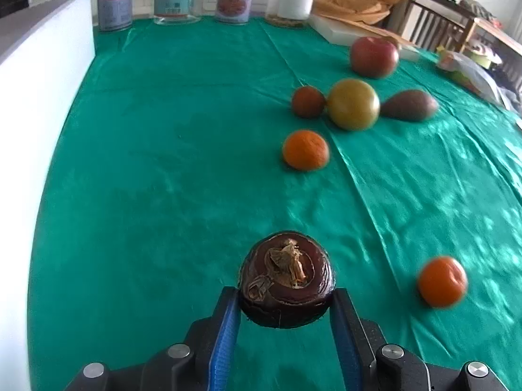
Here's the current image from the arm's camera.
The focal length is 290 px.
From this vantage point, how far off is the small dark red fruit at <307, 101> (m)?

0.249 metres

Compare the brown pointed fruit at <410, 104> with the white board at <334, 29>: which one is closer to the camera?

the brown pointed fruit

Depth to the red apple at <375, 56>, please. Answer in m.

0.333 metres

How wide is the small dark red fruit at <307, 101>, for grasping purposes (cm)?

3.2 centimetres

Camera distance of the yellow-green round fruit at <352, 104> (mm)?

238 millimetres

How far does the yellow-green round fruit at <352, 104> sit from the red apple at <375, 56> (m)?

0.162 metres

